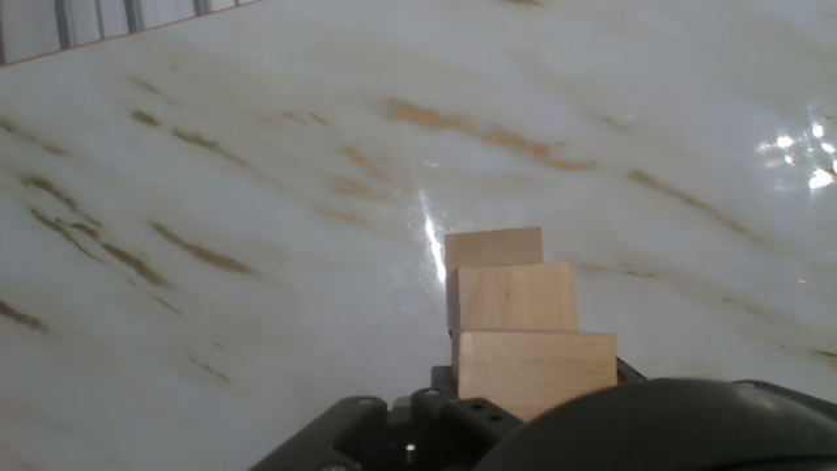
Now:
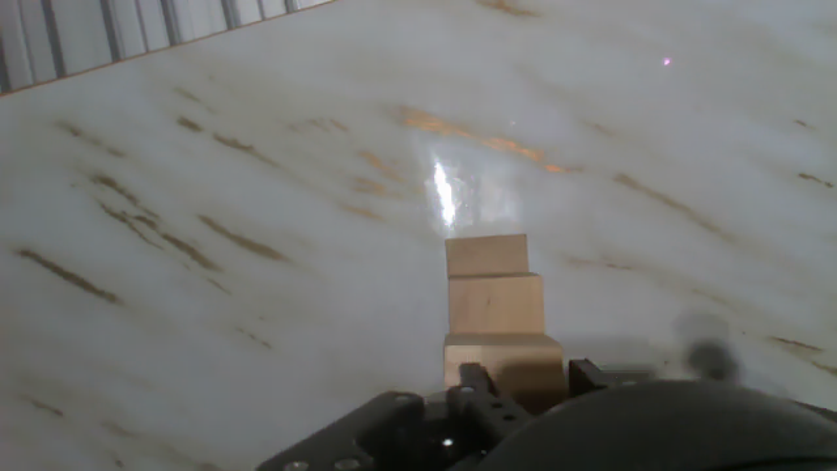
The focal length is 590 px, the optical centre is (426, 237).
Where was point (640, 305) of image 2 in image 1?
[665, 317]
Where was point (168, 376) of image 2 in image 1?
[101, 415]
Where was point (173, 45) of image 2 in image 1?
[132, 31]
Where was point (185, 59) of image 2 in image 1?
[144, 47]
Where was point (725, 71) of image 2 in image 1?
[738, 63]
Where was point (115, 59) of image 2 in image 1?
[64, 46]
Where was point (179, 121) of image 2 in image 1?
[133, 114]
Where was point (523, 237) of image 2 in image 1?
[537, 230]
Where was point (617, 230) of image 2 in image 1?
[635, 233]
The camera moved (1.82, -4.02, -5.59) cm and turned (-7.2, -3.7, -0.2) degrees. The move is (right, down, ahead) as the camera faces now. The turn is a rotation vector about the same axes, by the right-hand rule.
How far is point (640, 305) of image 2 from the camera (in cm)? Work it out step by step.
Match in image 1: (665, 317)
Lens distortion: small
Without the rotation = (665, 317) rotated by (7.2, 3.7, 0.2) degrees = (708, 244)
Parallax in x = 708 - 640 = 68 px
Pixels from centre = 708 - 426 = 282 px
Depth = (focal length · move right - pixels from centre · move ahead) / parallax = (590 · 1.82 - 282 · (-5.59)) / 68 = (1073.8 - (-1576.38)) / 68 = 2650.18 / 68 = 39.0 cm
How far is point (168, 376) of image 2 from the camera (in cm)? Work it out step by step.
Match in image 1: (101, 415)
Lens distortion: small
Without the rotation = (101, 415) rotated by (7.2, 3.7, 0.2) degrees = (157, 331)
Parallax in y = 331 - 376 = -45 px
Pixels from centre = 331 - 237 = 94 px
Depth = (focal length · move down - pixels from centre · move ahead) / parallax = (590 · (-4.02) - 94 · (-5.59)) / (-45) = (-2371.8 - (-525.46)) / (-45) = -1846.34 / (-45) = 41.0 cm
